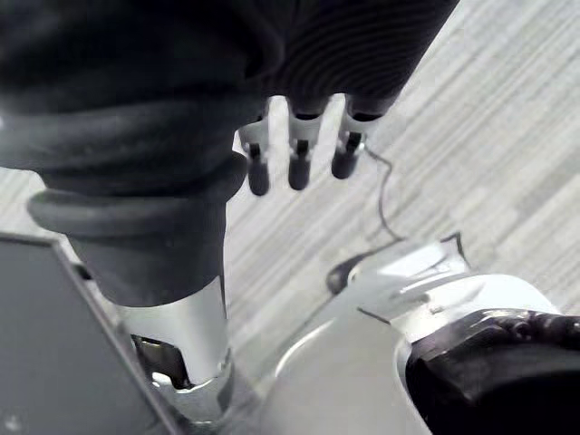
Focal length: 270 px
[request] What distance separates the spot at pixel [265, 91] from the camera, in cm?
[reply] 7.1 cm
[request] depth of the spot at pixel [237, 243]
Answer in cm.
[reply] 63.5 cm
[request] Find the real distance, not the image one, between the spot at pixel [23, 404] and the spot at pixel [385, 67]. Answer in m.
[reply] 0.484 m
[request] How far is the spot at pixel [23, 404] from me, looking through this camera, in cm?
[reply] 31.3 cm
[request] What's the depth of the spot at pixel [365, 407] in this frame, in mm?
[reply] 183 mm
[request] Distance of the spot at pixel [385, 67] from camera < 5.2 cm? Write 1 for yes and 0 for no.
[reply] 0
